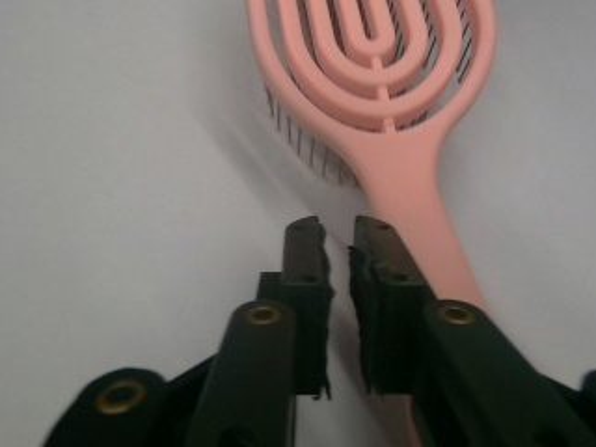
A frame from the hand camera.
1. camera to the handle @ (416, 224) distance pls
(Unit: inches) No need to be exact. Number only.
4
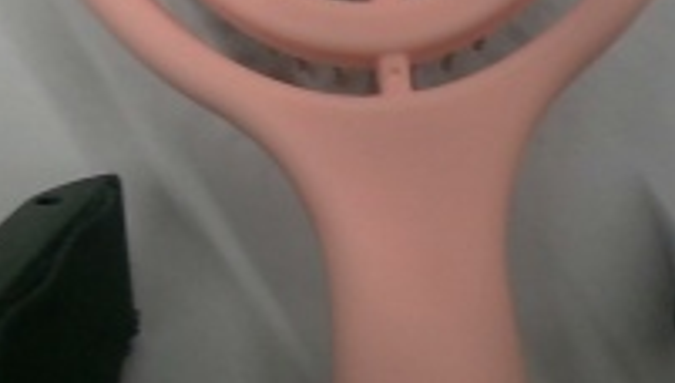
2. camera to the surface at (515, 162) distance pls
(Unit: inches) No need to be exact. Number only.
3
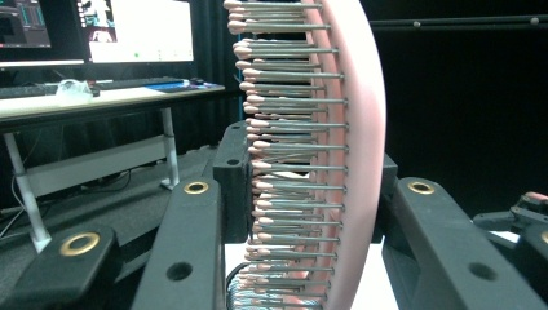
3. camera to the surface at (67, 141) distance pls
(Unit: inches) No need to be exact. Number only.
65
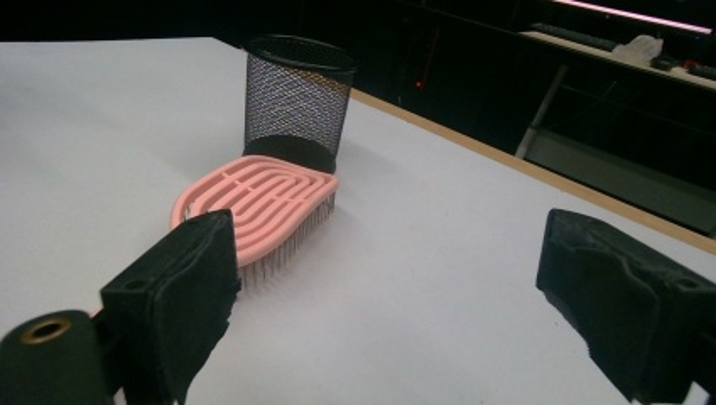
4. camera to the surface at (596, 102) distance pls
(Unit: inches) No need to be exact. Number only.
58
